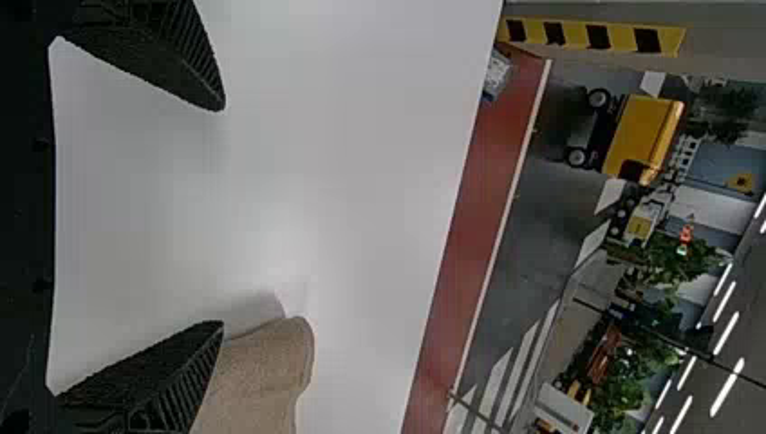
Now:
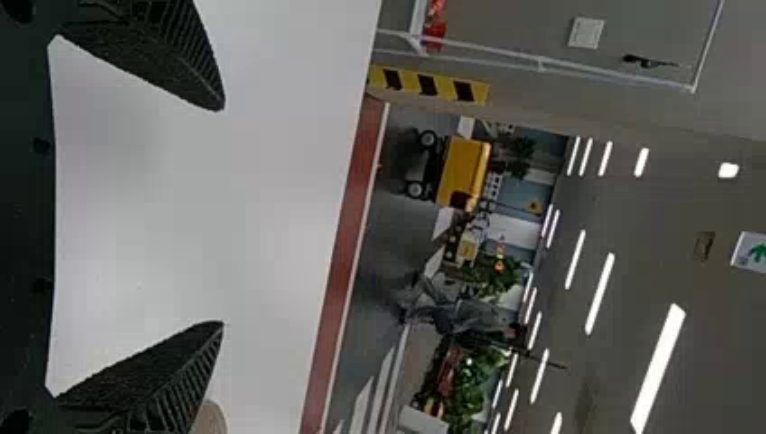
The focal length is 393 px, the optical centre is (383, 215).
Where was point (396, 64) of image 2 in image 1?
[560, 14]
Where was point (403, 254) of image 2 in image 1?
[557, 227]
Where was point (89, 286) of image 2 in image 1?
[191, 276]
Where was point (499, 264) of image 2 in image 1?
[682, 248]
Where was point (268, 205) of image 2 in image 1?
[366, 198]
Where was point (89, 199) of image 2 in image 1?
[185, 206]
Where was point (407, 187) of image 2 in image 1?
[567, 154]
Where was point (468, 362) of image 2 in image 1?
[628, 353]
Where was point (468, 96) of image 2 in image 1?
[653, 47]
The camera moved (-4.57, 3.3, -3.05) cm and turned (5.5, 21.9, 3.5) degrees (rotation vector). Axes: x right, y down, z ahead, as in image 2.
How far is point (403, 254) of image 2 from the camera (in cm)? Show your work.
Same point in image 1: (557, 227)
Lens distortion: small
Corrected for the turn = (557, 227) rotated by (-5.5, -21.9, -3.5) degrees = (399, 257)
Parallax in x = 399 - 403 = -4 px, too small to triangulate
Depth ≈ 478.7 cm
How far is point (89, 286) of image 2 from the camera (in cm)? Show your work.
Same point in image 1: (191, 276)
Lens distortion: small
Corrected for the turn = (191, 276) rotated by (-5.5, -21.9, -3.5) degrees = (-54, 366)
Parallax in x = -54 - 89 = -143 px
Pixels from centre = -54 - 383 = -437 px
Depth = (focal length * move right - pixels from centre * move ahead) / parallax = (393 * (-4.57) - (-437) * (-3.05)) / (-143) = (-1796.01 - 1332.85) / (-143) = -3128.86 / (-143) = 21.9 cm
